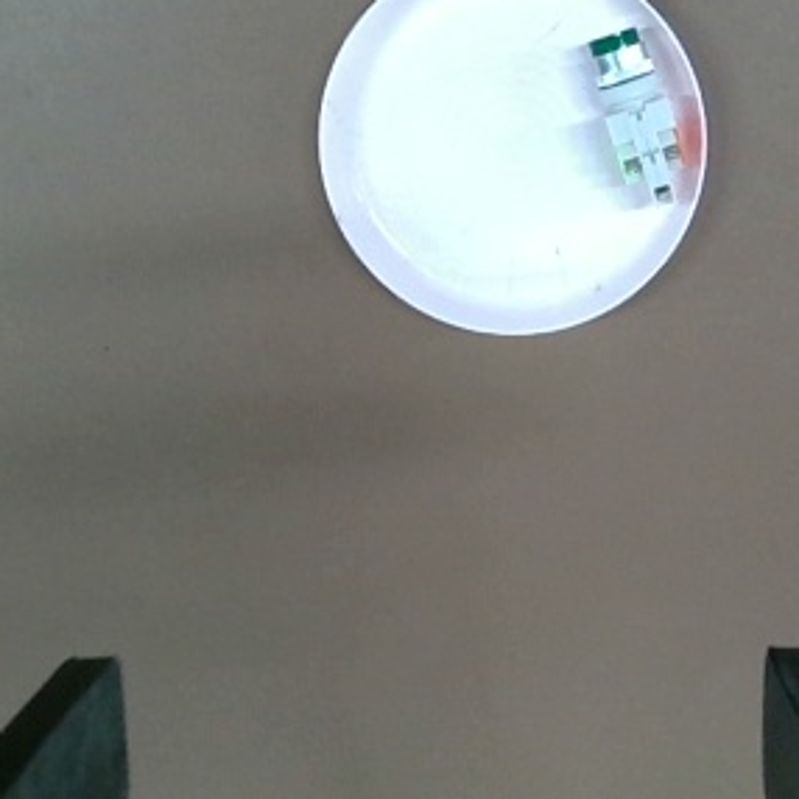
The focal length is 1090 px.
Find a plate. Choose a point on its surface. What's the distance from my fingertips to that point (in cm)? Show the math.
Where the fingertips would meet: pixel (452, 675), depth: about 16.4 cm
Plate: pixel (476, 191), depth: about 53.4 cm
Ahead = object depth - fingertip depth = 53.4 - 16.4 = 37.0 cm
Right of the fingertips: about -1.1 cm
Down from the fingertips: about -9.9 cm
Distance = sqrt(ahead^2 + right^2 + down^2) = sqrt(37.0^2 + (-1.1)^2 + (-9.9)^2) = 38.3 cm
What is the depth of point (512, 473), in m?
0.568
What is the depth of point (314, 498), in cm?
57.7
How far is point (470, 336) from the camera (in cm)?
55.3
